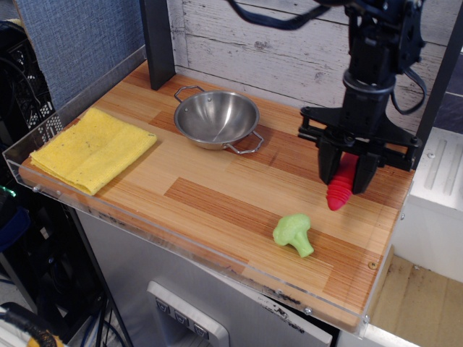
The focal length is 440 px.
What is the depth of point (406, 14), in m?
0.288
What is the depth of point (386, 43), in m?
0.312
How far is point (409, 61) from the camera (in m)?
0.327
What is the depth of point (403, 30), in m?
0.295
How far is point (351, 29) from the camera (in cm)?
32.6
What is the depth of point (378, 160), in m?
0.367
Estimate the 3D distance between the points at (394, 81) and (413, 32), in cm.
4.1
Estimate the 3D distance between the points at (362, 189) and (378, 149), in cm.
4.3
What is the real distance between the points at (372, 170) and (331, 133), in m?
0.048
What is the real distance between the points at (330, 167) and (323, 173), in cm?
1.2
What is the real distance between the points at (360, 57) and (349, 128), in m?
0.062
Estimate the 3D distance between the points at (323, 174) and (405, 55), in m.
0.132
